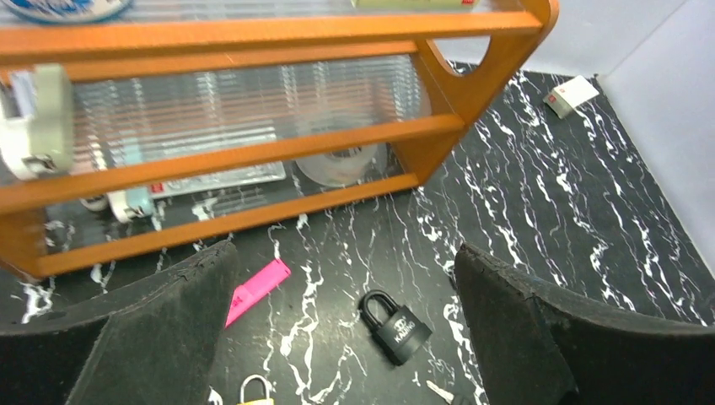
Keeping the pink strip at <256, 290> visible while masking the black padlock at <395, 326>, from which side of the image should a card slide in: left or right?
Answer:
Right.
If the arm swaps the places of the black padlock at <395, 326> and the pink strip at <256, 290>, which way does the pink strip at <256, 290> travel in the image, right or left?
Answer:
Right.
